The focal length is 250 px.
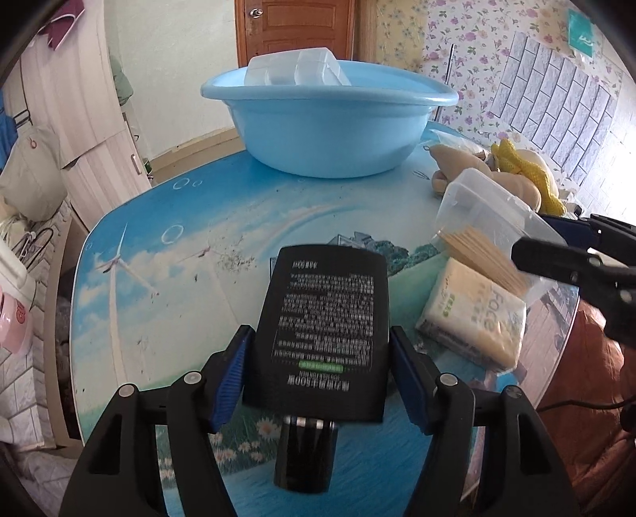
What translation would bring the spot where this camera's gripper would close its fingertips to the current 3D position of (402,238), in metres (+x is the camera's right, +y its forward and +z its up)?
(0.060, 0.038, 0.055)

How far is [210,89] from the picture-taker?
0.448ft

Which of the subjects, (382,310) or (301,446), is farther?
(382,310)

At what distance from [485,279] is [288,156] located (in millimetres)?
169

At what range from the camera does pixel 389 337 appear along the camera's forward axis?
0.346ft

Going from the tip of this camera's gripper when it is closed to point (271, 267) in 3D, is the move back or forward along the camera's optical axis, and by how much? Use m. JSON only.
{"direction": "forward", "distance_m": 0.022}

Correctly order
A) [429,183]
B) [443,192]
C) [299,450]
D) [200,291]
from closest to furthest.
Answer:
[299,450]
[200,291]
[443,192]
[429,183]

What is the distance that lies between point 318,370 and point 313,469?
1.68 inches

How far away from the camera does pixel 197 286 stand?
14.3cm

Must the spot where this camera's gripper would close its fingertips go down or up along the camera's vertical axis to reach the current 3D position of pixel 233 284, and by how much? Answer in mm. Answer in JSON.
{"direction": "up", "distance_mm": 24}

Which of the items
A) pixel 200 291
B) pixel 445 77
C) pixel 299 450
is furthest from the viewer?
pixel 445 77

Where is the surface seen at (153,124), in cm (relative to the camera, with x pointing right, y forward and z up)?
(-98.8, 102.0, 84.5)

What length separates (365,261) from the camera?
12.2cm

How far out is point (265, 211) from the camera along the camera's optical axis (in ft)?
0.609

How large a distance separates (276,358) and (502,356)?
4.46 inches

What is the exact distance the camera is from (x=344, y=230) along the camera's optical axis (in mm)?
173

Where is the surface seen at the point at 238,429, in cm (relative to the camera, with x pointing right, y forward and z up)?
(-3.9, 9.4, -7.8)

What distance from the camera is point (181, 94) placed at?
998 millimetres

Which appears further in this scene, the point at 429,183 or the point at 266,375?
the point at 429,183

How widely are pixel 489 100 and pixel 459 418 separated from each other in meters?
1.557

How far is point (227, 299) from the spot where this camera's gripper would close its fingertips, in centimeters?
5.8

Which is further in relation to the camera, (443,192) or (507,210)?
(443,192)

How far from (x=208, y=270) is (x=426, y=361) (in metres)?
0.138

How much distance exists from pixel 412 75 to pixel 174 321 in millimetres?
356

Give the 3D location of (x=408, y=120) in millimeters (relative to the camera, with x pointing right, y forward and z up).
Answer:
(67, 151, 110)

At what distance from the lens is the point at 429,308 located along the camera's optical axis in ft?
0.362

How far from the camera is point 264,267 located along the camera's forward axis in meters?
0.153
